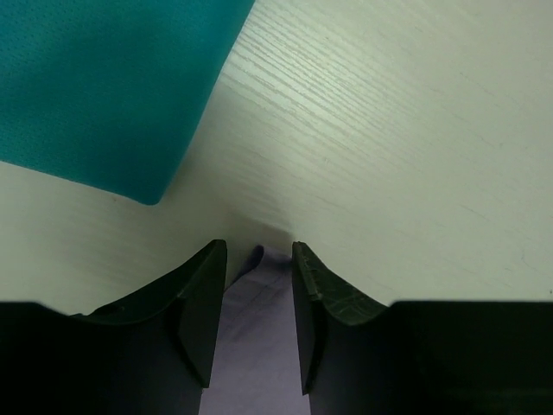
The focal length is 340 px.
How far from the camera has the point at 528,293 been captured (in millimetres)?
189

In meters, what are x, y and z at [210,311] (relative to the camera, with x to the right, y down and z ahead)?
(-0.020, 0.033, 0.112)

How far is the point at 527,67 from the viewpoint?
0.15 meters

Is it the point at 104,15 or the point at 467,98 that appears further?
the point at 467,98

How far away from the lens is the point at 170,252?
15.3cm

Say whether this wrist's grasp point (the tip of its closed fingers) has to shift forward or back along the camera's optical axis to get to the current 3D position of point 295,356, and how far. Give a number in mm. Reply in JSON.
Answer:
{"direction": "forward", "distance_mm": 31}

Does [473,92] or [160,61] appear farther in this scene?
[473,92]

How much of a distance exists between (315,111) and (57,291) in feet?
0.46

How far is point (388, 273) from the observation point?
17.2 centimetres

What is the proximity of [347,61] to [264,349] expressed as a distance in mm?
142

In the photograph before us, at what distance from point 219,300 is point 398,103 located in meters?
0.11

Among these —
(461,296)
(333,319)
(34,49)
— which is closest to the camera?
(333,319)

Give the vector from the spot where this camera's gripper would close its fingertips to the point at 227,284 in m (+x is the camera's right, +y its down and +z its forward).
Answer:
(-0.015, 0.018, 0.012)

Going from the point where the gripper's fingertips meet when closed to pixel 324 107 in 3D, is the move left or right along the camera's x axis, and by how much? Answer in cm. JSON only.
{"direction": "right", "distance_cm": 2.8}

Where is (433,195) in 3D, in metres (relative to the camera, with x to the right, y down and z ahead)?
(0.078, -0.007, 0.162)

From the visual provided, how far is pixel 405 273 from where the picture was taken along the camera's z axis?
173 millimetres

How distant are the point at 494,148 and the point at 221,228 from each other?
5.24 inches

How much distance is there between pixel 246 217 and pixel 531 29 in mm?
146

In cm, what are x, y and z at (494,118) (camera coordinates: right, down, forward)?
(10.3, -4.2, 15.4)

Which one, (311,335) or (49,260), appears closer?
(311,335)

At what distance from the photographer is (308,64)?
13.5 centimetres

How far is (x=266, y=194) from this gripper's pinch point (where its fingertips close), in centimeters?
2.4

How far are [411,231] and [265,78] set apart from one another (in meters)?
0.10

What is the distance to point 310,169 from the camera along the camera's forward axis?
149mm

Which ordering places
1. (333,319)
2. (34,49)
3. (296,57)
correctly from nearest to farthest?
(333,319) → (34,49) → (296,57)

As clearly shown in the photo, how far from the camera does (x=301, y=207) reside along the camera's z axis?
0.15 m

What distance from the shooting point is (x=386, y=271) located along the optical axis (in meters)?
0.17
